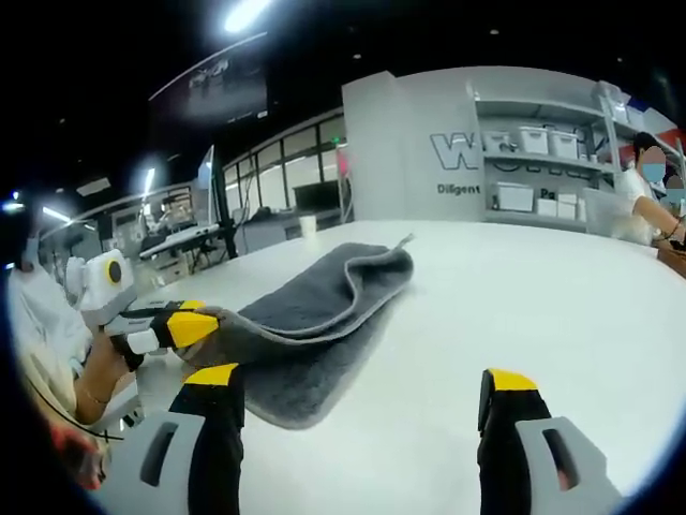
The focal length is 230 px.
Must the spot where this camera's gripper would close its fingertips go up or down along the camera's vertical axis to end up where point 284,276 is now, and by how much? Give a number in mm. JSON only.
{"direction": "up", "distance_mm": 37}

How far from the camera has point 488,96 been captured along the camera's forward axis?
5.650ft

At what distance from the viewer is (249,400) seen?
0.15 m

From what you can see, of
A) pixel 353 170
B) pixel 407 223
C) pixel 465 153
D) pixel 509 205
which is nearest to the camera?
pixel 407 223

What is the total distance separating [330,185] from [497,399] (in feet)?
12.13

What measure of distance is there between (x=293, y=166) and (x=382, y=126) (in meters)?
2.25

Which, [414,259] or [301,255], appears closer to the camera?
[414,259]

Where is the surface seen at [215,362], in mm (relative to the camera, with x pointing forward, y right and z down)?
(182, -141, 95)

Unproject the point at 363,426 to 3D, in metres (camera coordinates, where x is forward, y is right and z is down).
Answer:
(0.133, 0.006, 0.113)

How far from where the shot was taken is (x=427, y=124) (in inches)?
88.58

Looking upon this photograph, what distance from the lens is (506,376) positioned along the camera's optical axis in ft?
0.26

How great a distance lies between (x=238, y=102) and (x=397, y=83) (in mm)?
2731

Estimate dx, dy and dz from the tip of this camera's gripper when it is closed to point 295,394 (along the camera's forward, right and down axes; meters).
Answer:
(0.032, -0.061, 0.048)

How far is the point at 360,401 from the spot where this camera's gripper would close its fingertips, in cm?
5.9

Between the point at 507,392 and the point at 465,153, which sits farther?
the point at 465,153

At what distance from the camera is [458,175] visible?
7.544 ft

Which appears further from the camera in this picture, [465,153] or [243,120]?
[465,153]

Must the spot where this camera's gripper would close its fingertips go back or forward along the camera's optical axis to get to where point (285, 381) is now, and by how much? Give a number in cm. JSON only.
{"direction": "forward", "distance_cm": 4.4}

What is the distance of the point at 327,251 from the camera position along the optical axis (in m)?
0.65

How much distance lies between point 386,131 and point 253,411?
2985 mm

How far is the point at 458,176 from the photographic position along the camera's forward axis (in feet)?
7.55

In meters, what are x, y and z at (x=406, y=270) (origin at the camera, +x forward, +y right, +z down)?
(0.342, 0.078, 0.005)

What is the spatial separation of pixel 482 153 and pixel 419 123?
1.10 metres

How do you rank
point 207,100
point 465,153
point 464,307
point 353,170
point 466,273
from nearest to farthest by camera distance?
point 464,307 < point 466,273 < point 207,100 < point 465,153 < point 353,170

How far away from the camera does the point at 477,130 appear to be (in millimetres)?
1511

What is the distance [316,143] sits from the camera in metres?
3.61

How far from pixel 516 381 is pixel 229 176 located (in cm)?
666.1
